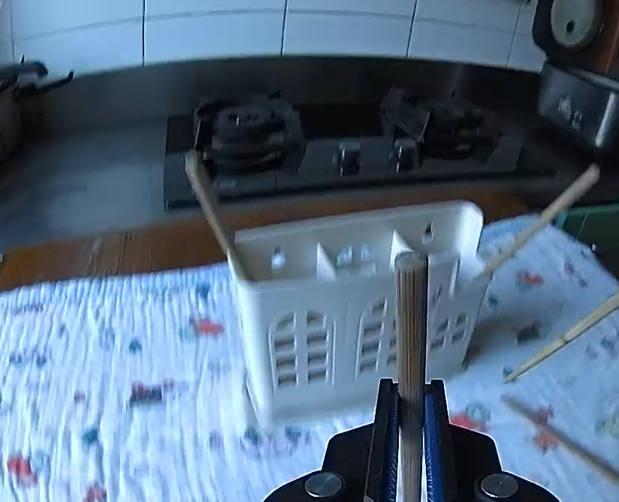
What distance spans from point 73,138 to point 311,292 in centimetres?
86.9

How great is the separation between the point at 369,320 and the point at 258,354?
0.259 ft

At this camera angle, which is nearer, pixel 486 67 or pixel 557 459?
pixel 557 459

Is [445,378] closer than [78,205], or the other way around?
[445,378]

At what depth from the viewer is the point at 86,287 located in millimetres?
488

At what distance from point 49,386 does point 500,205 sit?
2.164ft

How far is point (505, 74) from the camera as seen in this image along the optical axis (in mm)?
1182

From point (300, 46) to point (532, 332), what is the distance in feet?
2.885

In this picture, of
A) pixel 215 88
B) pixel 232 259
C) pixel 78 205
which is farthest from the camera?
pixel 215 88

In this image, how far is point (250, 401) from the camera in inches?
14.57

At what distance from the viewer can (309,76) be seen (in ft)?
3.492

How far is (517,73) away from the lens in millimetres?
1187

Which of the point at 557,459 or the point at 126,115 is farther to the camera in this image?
the point at 126,115

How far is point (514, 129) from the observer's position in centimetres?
104.5

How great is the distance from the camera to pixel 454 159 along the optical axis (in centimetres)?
85.9

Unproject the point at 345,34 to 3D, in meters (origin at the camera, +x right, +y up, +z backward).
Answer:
(0.066, 0.532, -1.050)

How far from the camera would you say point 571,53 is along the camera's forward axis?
3.336ft

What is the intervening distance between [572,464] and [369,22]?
105.5cm

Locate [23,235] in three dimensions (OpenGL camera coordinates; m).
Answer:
(-0.437, 0.029, -0.602)

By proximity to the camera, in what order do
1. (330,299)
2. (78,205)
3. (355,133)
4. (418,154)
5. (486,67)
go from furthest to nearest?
1. (486,67)
2. (355,133)
3. (418,154)
4. (78,205)
5. (330,299)

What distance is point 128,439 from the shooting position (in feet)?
1.096

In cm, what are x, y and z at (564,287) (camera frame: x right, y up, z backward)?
(30.7, -4.2, -50.0)

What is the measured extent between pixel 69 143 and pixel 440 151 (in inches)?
30.94
